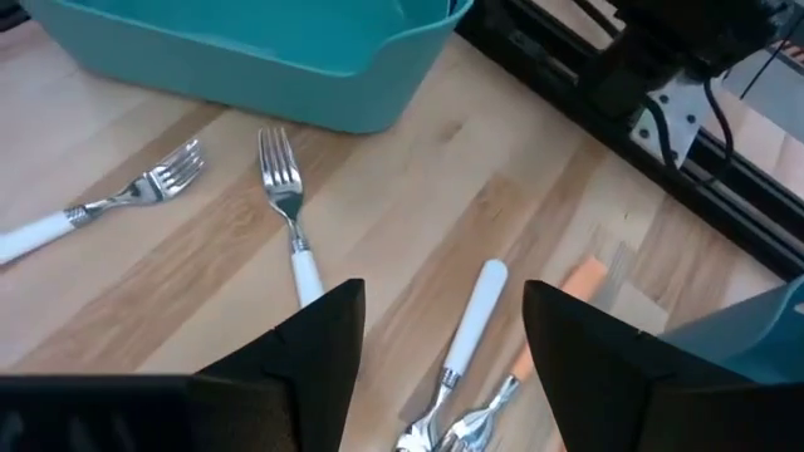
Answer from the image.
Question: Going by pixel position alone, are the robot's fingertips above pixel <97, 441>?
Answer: yes

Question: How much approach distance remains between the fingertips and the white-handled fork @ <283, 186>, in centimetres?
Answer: 17.0

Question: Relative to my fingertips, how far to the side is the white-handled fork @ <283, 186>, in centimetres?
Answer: left 9.4

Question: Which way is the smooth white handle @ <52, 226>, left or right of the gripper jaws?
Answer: left

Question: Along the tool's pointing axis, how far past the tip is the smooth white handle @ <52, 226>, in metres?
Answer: 0.115

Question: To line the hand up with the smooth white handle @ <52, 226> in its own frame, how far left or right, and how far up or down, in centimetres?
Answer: left 21.0; down 2.3

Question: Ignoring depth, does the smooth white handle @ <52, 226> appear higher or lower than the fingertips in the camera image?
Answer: higher

